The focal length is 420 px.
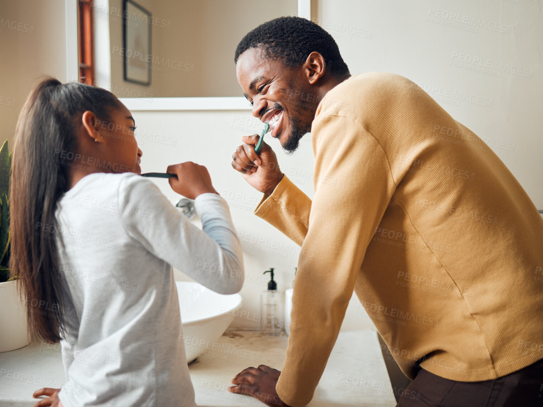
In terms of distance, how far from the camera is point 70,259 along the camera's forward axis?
651mm

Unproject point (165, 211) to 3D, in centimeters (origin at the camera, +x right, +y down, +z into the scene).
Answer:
(-15, 1, 60)

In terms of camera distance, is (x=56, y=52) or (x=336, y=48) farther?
(x=56, y=52)

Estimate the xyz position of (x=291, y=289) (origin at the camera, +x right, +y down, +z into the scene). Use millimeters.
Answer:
(68, 291, 1410)

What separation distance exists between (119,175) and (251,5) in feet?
3.52

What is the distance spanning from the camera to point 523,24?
4.34ft

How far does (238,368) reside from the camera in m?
1.17

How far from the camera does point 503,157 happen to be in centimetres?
136

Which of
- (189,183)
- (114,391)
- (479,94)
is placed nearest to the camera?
(114,391)

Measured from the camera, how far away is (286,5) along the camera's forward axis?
4.60ft

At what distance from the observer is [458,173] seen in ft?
2.21

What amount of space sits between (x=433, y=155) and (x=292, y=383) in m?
0.46

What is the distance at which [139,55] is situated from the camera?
152 centimetres

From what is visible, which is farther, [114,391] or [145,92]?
[145,92]

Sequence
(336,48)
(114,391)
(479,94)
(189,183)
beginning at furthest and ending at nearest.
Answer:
(479,94)
(336,48)
(189,183)
(114,391)

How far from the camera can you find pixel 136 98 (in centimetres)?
147

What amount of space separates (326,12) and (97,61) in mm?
836

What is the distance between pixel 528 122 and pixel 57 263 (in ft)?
4.58

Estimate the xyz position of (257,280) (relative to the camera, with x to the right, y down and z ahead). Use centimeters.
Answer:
(-5, 27, 147)

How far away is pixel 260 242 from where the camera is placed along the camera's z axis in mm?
1464

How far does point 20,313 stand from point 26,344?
0.12 m

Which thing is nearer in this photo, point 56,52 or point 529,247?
point 529,247

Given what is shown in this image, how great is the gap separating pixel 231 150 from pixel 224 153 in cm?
3
